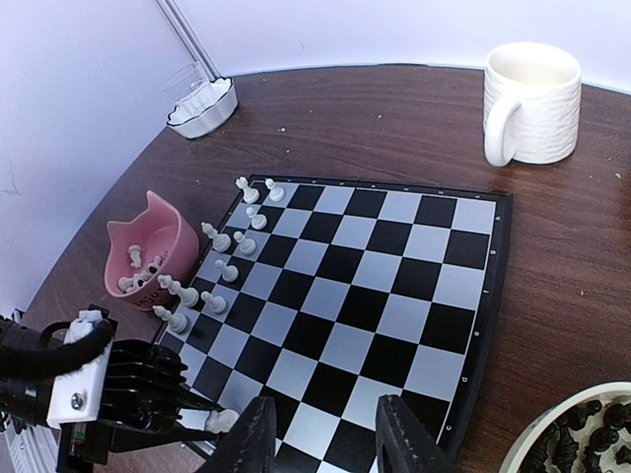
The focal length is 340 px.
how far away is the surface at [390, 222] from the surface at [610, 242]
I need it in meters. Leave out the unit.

0.19

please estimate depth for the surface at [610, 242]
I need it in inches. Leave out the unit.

8

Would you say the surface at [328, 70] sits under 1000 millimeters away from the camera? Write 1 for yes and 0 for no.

1

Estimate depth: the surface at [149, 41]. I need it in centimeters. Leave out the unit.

61

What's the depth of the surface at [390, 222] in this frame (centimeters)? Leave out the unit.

27

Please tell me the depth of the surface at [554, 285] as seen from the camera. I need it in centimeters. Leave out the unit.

20

